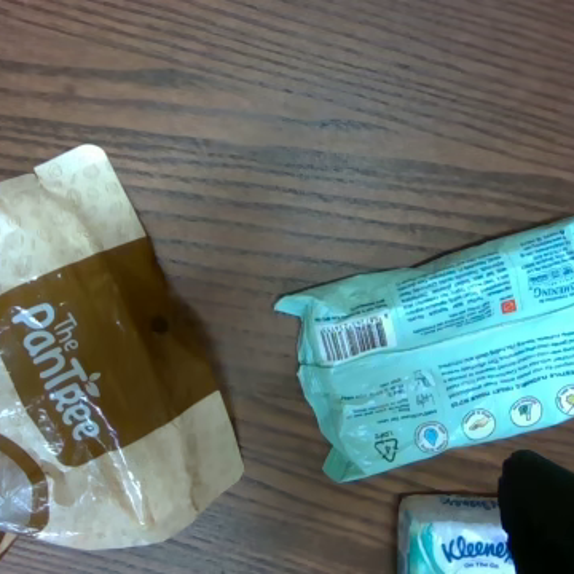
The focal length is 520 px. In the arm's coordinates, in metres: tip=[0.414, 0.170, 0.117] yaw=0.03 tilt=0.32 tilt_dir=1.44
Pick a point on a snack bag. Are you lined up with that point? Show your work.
Snack bag: at (21, 353)
Where the gripper would land: (238, 336)
Error right in the image ~ -0.076 m
Error up in the image ~ 0.000 m
Image right, in the arm's axes = (cos(yaw), sin(yaw)) = (cos(0.03), sin(0.03)) = (1.000, 0.030)
Image up, in the arm's axes = (-sin(yaw), cos(yaw)) = (-0.030, 1.000)
Move = error right * image right + error up * image up = -0.076 * (1.000, 0.030) + 0.000 * (-0.030, 1.000) = (-0.076, -0.002) m
Target = tip + move = (0.414, 0.170) + (-0.076, -0.002) = (0.338, 0.168) m
Length of the move = sqrt((-0.076)**2 + (-0.002)**2) = 0.076 m
Lined up (within 0.02 m)? 0.076 >= 0.02, so no
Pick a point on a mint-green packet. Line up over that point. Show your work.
Mint-green packet: at (467, 348)
Where the gripper would land: (238, 336)
Error right in the image ~ 0.085 m
Error up in the image ~ -0.001 m
Image right, in the arm's axes = (cos(yaw), sin(yaw)) = (cos(0.03), sin(0.03)) = (1.000, 0.030)
Image up, in the arm's axes = (-sin(yaw), cos(yaw)) = (-0.030, 1.000)
Move = error right * image right + error up * image up = 0.085 * (1.000, 0.030) + (-0.001) * (-0.030, 1.000) = (0.085, 0.002) m
Target = tip + move = (0.414, 0.170) + (0.085, 0.002) = (0.499, 0.172) m
Length of the move = sqrt(0.085**2 + 0.002**2) = 0.085 m
Lined up to begin with (within 0.02 m)? 0.085 >= 0.02, so no
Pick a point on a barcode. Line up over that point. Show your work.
Barcode: at (361, 335)
Where the gripper would land: (238, 336)
Error right in the image ~ 0.045 m
Error up in the image ~ 0.005 m
Image right, in the arm's axes = (cos(yaw), sin(yaw)) = (cos(0.03), sin(0.03)) = (1.000, 0.030)
Image up, in the arm's axes = (-sin(yaw), cos(yaw)) = (-0.030, 1.000)
Move = error right * image right + error up * image up = 0.045 * (1.000, 0.030) + 0.005 * (-0.030, 1.000) = (0.045, 0.006) m
Target = tip + move = (0.414, 0.170) + (0.045, 0.006) = (0.459, 0.176) m
Length of the move = sqrt(0.045**2 + 0.006**2) = 0.045 m
Lined up to begin with (within 0.02 m)? 0.045 >= 0.02, so no
